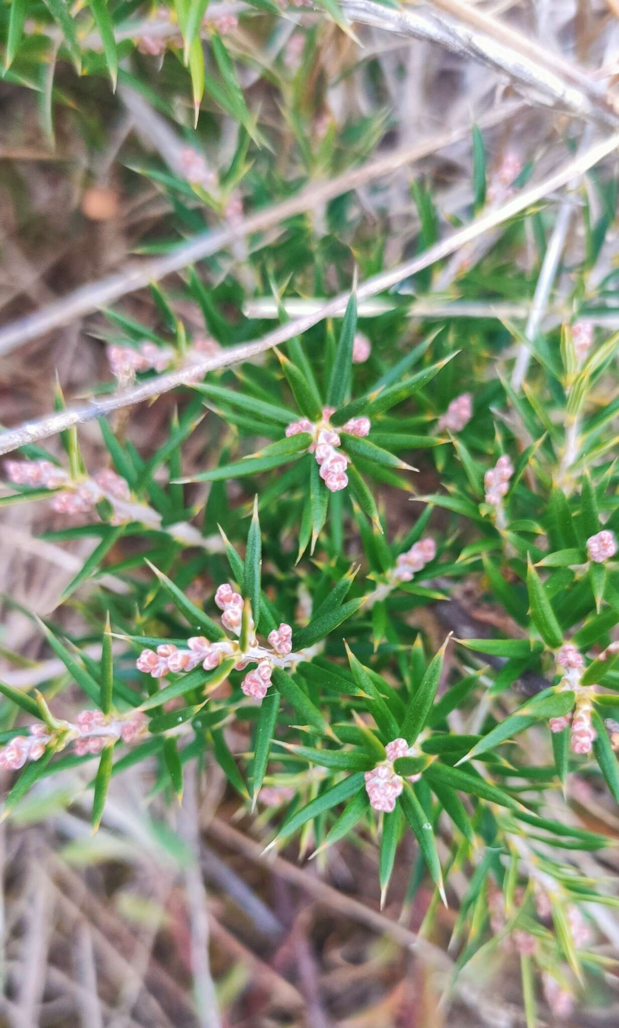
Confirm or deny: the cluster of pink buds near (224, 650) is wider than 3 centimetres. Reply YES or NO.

NO

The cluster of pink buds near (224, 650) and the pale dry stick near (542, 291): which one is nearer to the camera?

the cluster of pink buds

